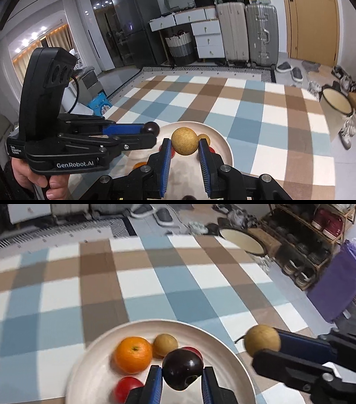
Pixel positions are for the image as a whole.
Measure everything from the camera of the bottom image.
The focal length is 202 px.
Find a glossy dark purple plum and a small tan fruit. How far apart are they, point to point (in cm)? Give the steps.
Glossy dark purple plum: pixel (183, 368), depth ≈ 11.7 cm
Small tan fruit: pixel (165, 344), depth ≈ 22.6 cm
Difference in the image plane ≈ 1.9 cm
Depth difference = 22.6 - 11.7 = 10.9 cm
Straight-line distance = √(difference in the image plane² + depth difference²) = √(1.9² + 10.9²) = 11.1 cm
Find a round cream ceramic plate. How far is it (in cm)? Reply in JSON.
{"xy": [236, 375], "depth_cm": 22.9}
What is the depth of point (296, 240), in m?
1.245
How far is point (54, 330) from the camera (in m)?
0.231
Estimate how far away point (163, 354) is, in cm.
22.5
